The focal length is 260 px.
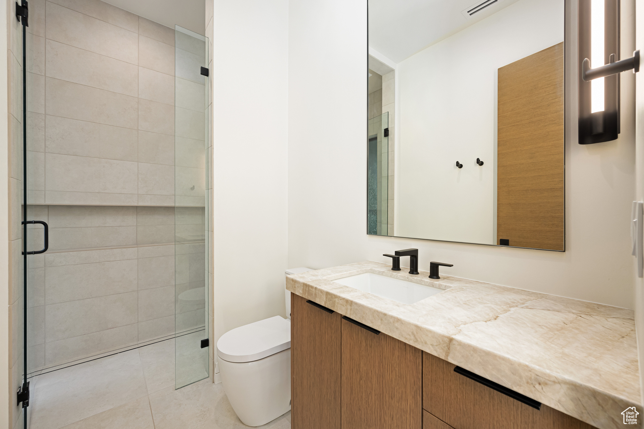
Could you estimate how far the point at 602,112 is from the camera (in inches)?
29.5

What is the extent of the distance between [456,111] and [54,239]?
285cm

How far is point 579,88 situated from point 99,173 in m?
2.95

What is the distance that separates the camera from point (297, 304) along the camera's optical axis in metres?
1.16

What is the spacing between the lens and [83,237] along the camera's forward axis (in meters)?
2.13

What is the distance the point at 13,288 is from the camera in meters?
1.25

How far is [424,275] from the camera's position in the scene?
1.17m

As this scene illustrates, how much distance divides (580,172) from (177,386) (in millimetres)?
2350

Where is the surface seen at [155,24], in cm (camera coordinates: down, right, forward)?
(-179, -157, 247)

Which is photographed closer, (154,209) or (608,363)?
(608,363)

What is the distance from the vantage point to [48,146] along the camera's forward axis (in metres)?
1.98

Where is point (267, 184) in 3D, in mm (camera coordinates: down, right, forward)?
(-239, -434, 2074)

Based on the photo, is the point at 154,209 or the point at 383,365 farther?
the point at 154,209

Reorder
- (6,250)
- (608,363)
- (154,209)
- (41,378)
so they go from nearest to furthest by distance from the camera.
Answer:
(608,363) < (6,250) < (41,378) < (154,209)

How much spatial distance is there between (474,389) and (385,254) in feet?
2.43

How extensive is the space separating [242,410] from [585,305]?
1529mm

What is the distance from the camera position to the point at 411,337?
674mm

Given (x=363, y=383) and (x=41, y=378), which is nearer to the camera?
(x=363, y=383)

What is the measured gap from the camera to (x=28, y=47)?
5.23ft

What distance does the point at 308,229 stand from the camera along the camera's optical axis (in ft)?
6.46

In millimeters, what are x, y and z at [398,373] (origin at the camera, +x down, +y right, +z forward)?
(443, 213, 731)

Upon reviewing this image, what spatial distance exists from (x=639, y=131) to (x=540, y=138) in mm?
483

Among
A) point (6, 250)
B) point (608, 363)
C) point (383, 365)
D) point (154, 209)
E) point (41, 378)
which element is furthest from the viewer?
point (154, 209)
